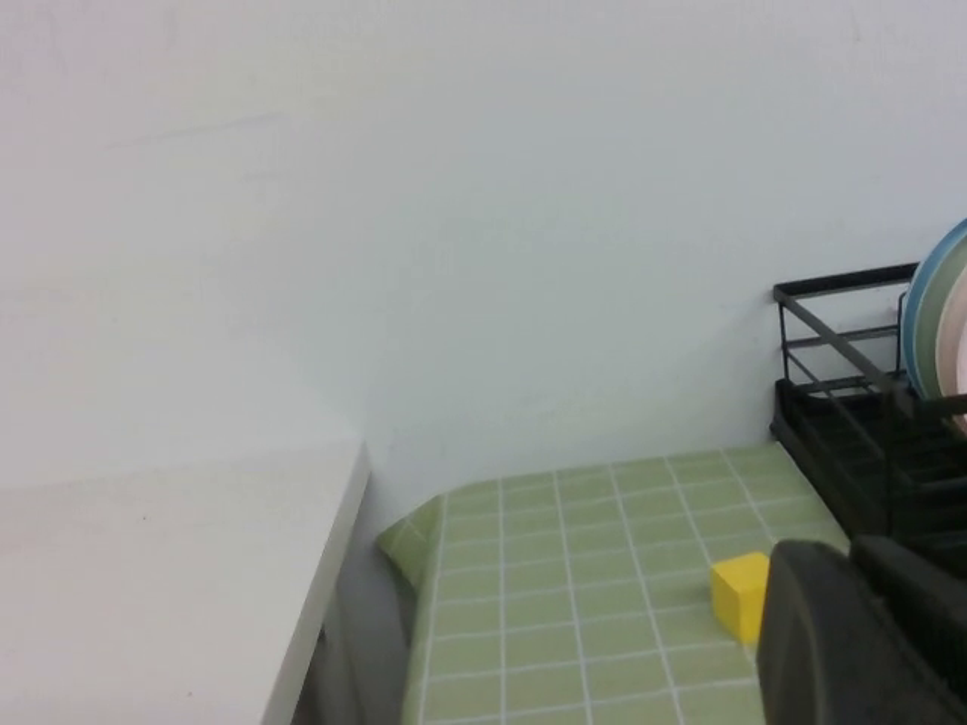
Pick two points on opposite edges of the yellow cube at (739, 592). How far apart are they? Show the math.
Physical size: about 5.3 cm
Endpoints: (739, 556), (739, 642)
Size in the image = 642 - 556 = 86 px
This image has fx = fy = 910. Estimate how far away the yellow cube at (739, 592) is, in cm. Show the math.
Distance = focal length * physical size / size in the image = 910 * 5.3 / 86 = 56.1 cm
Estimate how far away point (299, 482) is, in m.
0.824
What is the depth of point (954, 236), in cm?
63.6
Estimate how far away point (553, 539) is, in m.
0.734
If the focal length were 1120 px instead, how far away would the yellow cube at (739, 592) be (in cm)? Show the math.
Distance = focal length * physical size / size in the image = 1120 * 5.3 / 86 = 69.0 cm
